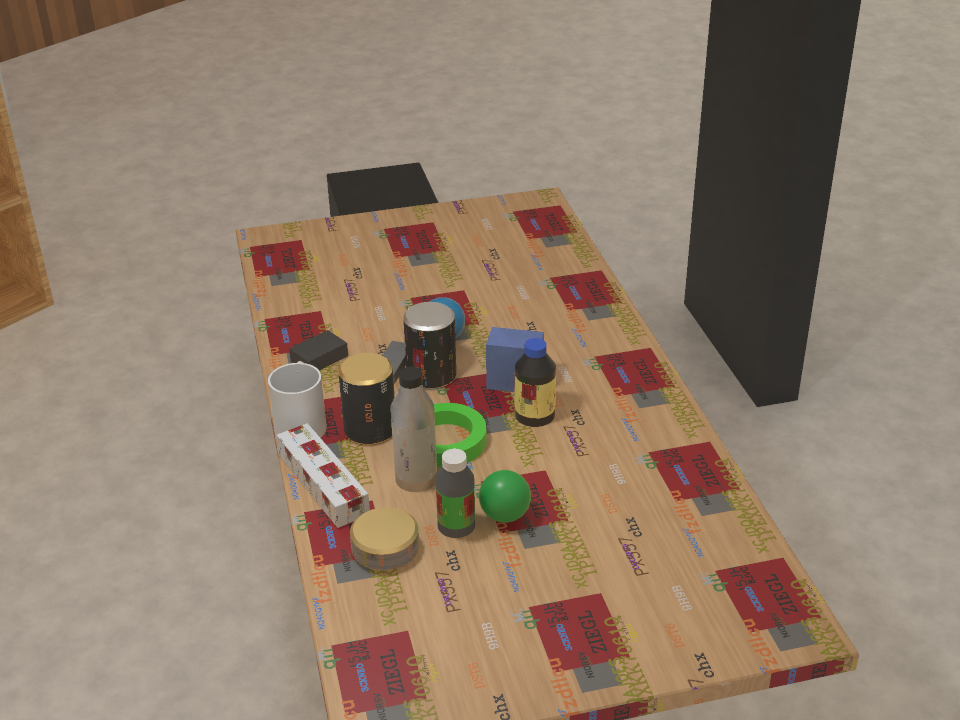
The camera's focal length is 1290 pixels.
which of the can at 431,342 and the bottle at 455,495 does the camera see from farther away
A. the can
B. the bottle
A
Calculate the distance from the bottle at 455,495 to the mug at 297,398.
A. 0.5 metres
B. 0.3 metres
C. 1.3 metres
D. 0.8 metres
B
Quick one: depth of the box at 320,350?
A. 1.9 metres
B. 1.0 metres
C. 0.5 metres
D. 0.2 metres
A
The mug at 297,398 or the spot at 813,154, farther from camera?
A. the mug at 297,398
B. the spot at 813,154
B
